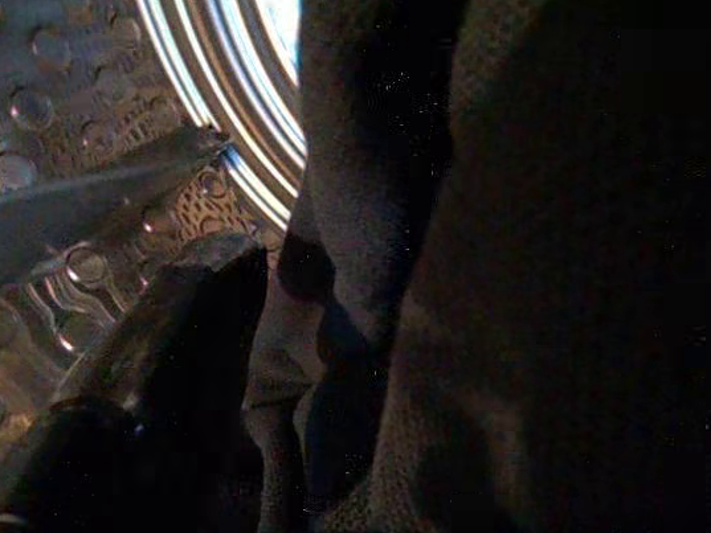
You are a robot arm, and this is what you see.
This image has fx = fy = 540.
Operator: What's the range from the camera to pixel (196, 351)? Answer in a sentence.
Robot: The z-distance from the camera to pixel (196, 351) is 6.9 cm.
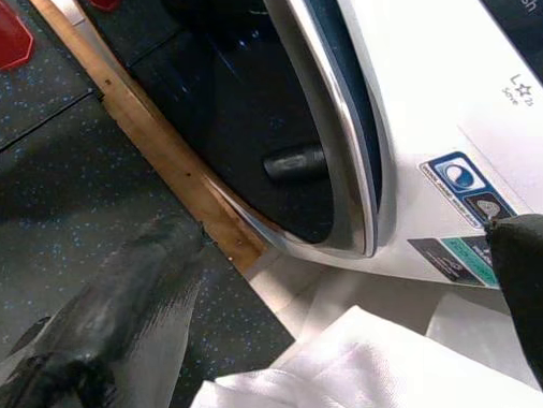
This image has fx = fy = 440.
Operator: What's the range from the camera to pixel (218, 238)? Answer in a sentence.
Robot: The z-distance from the camera to pixel (218, 238) is 70.4 cm.
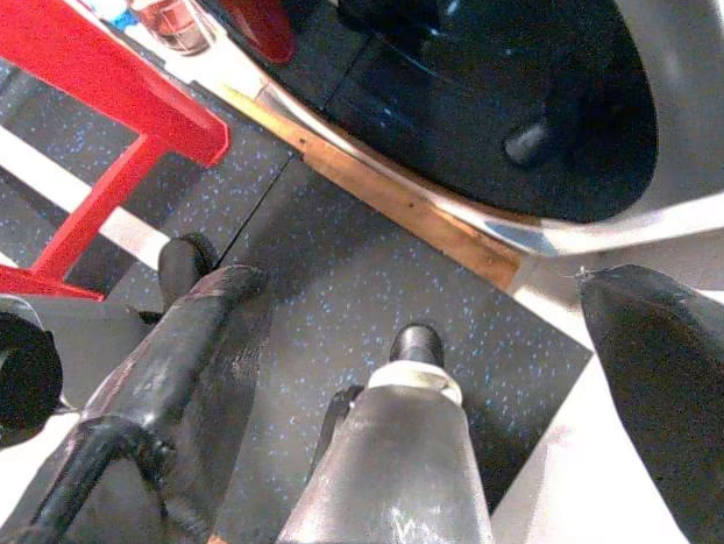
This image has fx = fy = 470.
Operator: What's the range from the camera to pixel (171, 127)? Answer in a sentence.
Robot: The z-distance from the camera to pixel (171, 127) is 52.7 cm.
